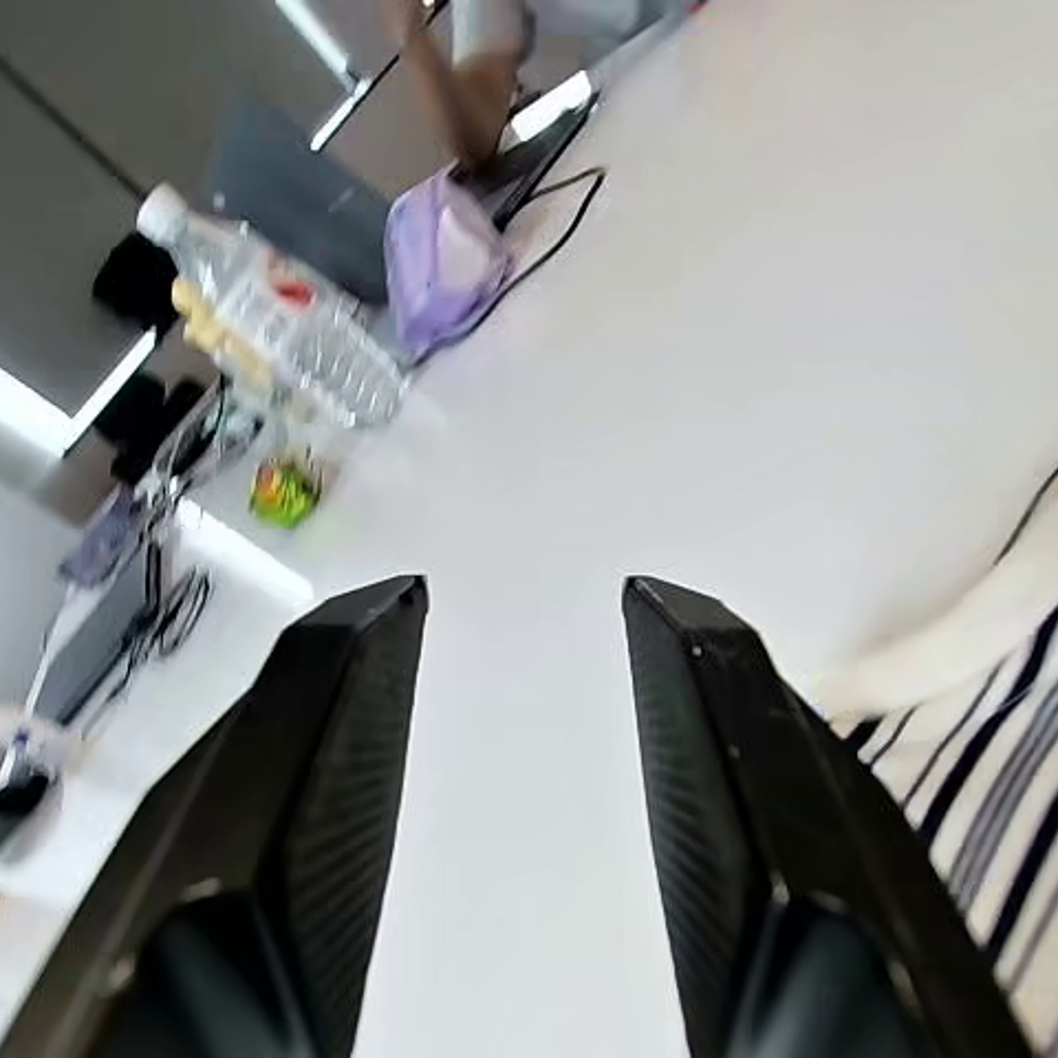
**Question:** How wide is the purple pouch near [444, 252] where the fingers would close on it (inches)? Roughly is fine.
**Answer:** About 4 in

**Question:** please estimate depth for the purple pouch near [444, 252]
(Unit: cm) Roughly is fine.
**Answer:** About 55 cm

